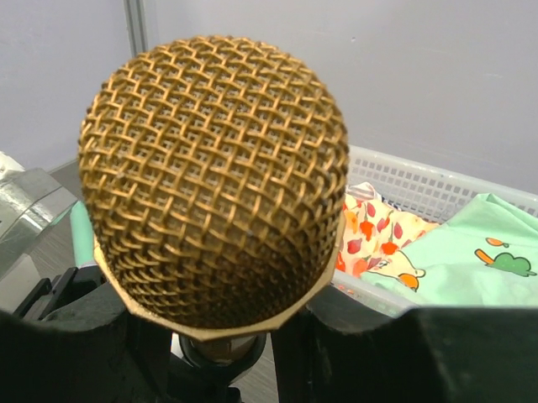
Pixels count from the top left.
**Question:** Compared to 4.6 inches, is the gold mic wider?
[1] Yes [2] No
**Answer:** 2

